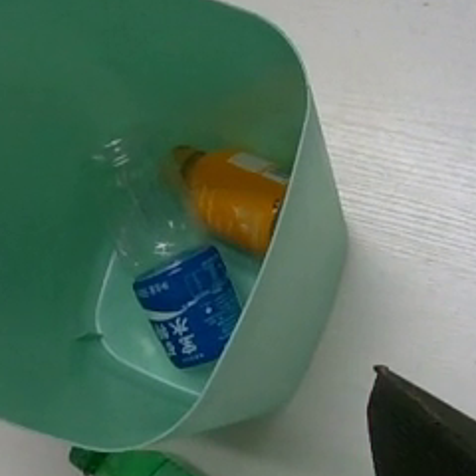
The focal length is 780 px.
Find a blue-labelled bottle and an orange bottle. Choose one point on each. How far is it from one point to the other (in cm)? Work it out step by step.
Blue-labelled bottle: at (187, 294), depth: about 52.2 cm
Orange bottle: at (235, 185), depth: about 52.2 cm
Difference across the image: about 8.0 cm
Depth difference = 52.2 - 52.2 = 0.0 cm
Straight-line distance = sqrt(difference across the image^2 + depth difference^2) = sqrt(8.0^2 + 0.0^2) = 8.0 cm
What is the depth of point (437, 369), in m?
0.53
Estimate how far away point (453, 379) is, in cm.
52.6
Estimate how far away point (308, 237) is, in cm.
38.0
